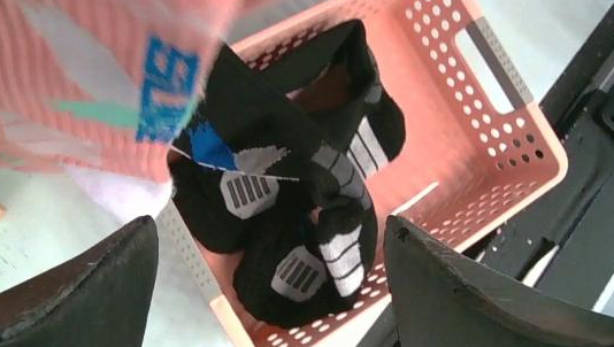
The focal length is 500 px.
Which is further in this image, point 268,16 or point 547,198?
point 547,198

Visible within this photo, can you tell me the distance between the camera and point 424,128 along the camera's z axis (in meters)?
0.47

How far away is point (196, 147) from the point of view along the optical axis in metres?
0.34

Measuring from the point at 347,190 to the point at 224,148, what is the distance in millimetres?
91

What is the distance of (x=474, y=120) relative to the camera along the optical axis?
460mm

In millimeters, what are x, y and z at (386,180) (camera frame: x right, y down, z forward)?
(71, 7, 448)

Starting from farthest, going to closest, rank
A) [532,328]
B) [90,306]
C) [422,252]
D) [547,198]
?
[547,198] → [422,252] → [90,306] → [532,328]

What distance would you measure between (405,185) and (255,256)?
156 mm

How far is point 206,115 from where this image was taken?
0.34 metres

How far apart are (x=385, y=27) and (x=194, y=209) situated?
0.25m

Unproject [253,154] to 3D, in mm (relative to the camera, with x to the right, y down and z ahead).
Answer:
(-38, -13, 341)

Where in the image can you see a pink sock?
(73, 39)

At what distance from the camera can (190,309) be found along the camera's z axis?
389 millimetres

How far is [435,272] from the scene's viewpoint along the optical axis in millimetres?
103

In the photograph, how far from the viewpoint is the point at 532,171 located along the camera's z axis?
16.66 inches

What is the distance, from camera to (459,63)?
440 millimetres

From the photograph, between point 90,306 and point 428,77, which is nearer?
point 90,306

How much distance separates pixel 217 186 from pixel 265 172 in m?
0.07
